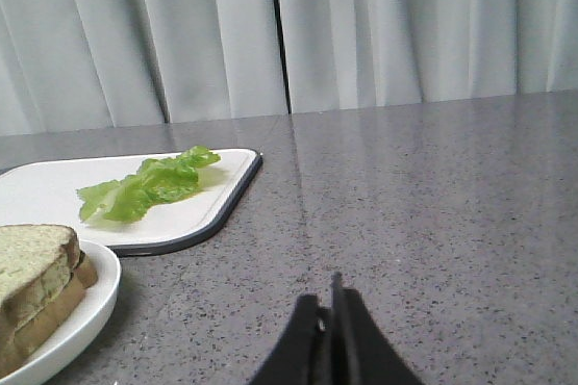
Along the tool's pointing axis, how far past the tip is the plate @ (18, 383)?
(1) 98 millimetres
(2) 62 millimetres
1
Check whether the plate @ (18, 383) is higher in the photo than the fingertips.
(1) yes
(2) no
2
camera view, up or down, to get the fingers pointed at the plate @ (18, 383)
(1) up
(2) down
2
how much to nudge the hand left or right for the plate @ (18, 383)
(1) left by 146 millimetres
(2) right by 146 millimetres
1
